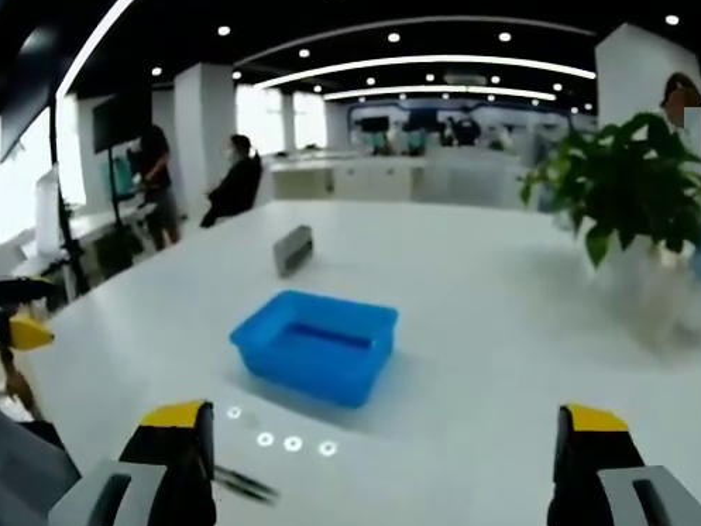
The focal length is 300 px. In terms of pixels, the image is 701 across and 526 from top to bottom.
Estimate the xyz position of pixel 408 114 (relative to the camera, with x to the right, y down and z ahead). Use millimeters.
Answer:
(992, -2686, 4865)

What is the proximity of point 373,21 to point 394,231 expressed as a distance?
3575mm

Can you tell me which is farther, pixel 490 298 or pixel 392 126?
pixel 392 126

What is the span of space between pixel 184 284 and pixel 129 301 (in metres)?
0.144

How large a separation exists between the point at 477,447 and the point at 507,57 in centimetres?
497.3

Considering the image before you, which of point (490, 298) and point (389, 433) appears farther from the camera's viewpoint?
point (490, 298)

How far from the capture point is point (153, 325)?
0.438m

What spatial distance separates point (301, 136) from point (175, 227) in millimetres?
3770

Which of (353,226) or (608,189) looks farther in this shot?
(353,226)

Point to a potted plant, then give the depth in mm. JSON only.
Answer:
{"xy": [626, 191], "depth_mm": 294}

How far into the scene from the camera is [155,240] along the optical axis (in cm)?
222.9

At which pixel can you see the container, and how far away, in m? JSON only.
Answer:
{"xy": [312, 341], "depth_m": 0.387}

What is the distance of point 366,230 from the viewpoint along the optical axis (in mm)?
810

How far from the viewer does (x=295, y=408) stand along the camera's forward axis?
28.6 centimetres

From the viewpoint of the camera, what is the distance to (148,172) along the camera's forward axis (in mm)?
1959

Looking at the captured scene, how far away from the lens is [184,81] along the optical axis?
308.0 cm

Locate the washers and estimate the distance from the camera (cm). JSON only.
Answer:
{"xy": [267, 437], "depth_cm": 25.0}

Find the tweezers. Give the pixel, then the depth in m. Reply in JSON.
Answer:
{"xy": [241, 481], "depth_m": 0.201}

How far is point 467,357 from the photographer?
333mm

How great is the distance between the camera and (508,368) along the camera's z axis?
30.3cm

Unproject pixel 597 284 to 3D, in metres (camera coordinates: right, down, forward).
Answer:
(0.476, 0.044, 0.435)
